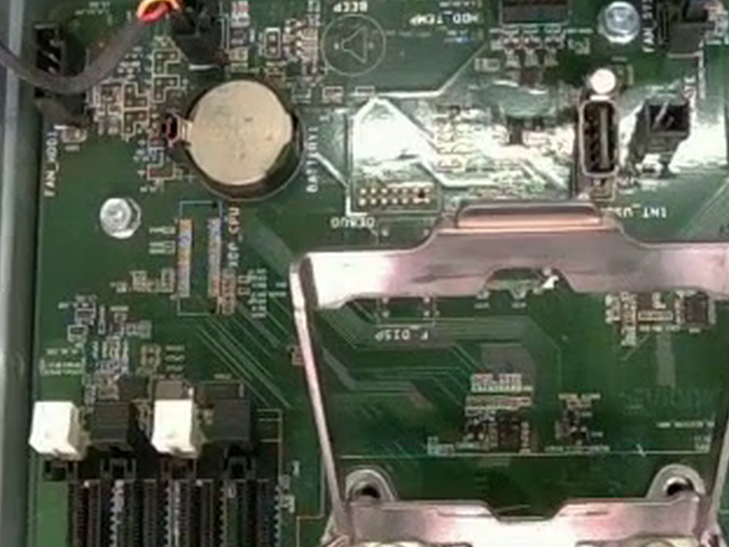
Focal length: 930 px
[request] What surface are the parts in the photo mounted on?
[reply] They are mounted on a green circuit board.
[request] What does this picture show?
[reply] It shows a green computer circuit board with a coin battery, a metal bracket, connectors and a row of slots.
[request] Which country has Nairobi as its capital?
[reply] Kenya
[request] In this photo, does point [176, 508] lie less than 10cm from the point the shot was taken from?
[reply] no
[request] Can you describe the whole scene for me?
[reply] This is a close view from above of a green circuit board covered with small components, connectors and white printed labels. A round silver coin battery sits toward the upper left, and a metal bracket frame takes up much of the lower right. Black slots with black and white latches are at the bottom left, and some wires come in at the top left.
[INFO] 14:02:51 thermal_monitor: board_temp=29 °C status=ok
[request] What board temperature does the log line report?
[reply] The log line reports a board temperature of 29 °C.
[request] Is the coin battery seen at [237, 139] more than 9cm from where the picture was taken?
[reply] yes
